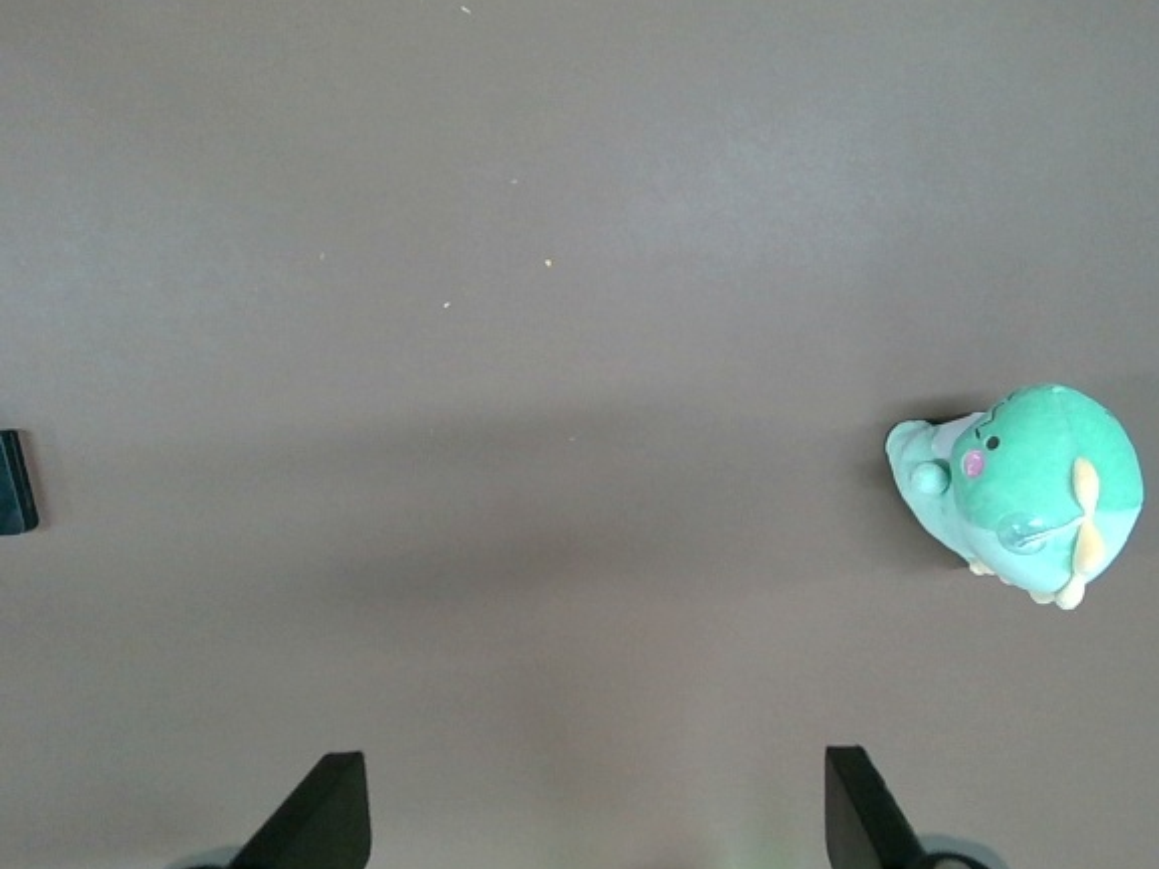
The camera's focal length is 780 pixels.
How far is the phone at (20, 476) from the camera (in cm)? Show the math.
Actual size ≈ 7.4 cm
Endpoints: (20, 441), (20, 534)
Size in the image = 534 - 441 = 93 px
Depth = focal length · actual size / size in the image = 780 · 7.4 / 93 = 62.1 cm
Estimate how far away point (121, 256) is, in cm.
57.7
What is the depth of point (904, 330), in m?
0.577
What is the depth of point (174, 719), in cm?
67.1
